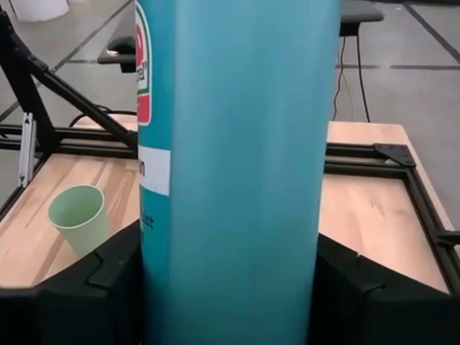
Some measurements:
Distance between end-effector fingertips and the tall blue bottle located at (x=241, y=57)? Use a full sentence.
The tall blue bottle located at (x=241, y=57) lies roughly 2.5 inches from the fingertips.

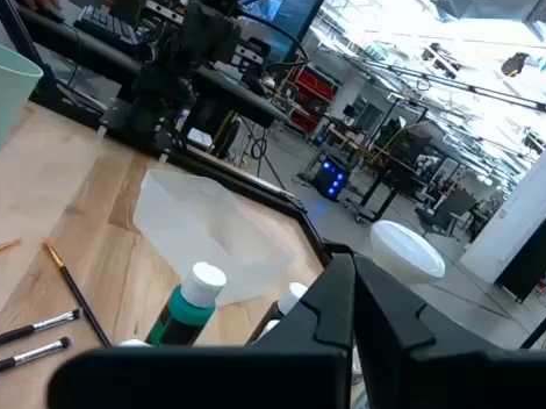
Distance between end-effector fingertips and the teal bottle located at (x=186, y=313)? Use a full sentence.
The teal bottle located at (x=186, y=313) lies roughly 7.7 inches from the fingertips.

